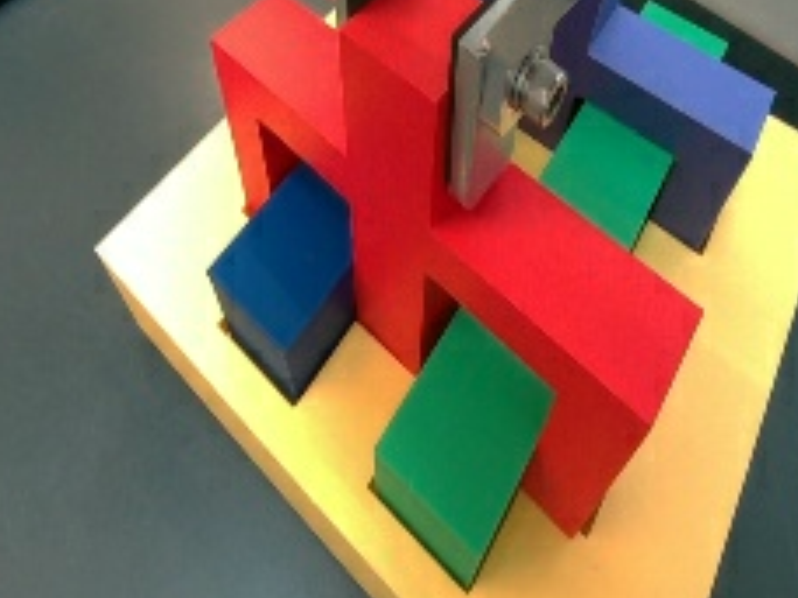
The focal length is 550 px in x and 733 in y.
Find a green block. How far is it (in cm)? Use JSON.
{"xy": [456, 449], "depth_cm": 15.2}
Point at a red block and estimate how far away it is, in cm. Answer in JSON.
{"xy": [600, 326], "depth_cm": 12.7}
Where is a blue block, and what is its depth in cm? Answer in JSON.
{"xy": [281, 285], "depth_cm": 17.7}
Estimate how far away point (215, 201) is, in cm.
22.9
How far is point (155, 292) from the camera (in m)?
0.21
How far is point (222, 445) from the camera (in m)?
0.24
